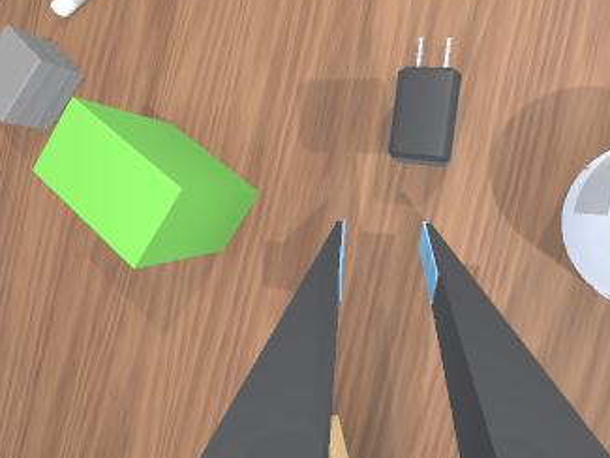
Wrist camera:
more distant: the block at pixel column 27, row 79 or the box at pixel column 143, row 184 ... The block
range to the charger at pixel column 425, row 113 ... 0.14 metres
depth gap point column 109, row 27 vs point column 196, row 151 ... 0.04 metres
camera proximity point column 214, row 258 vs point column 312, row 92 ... Point column 312, row 92
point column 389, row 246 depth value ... 0.18 metres
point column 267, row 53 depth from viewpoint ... 0.20 metres
